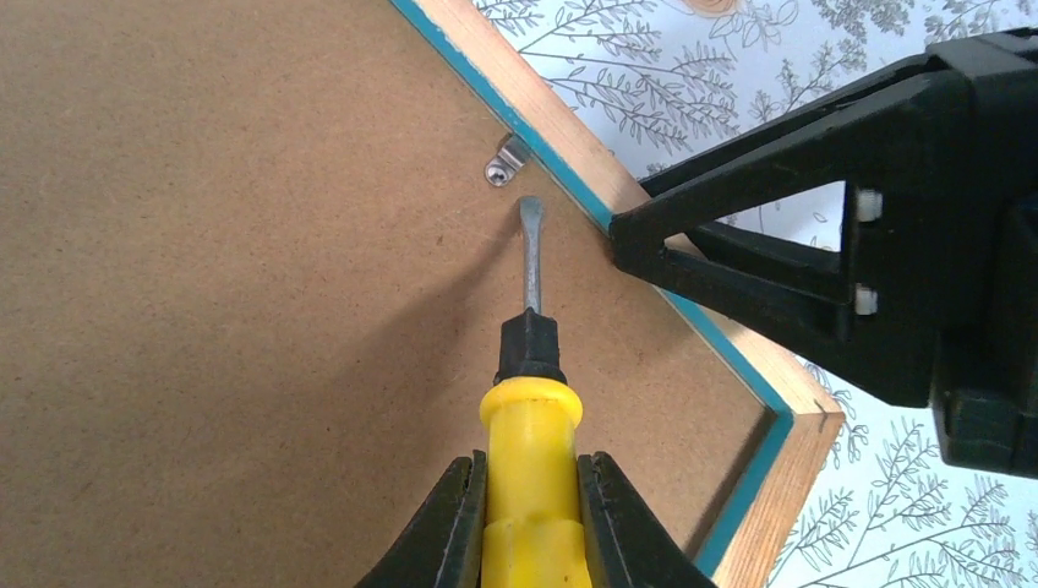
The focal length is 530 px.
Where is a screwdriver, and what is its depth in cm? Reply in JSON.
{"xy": [531, 409], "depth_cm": 9.2}
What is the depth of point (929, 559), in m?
0.188
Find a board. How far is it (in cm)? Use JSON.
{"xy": [261, 245], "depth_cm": 12.4}
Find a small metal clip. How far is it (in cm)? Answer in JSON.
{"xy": [513, 156], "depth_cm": 15.1}
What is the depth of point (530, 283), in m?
0.131
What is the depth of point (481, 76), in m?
0.147
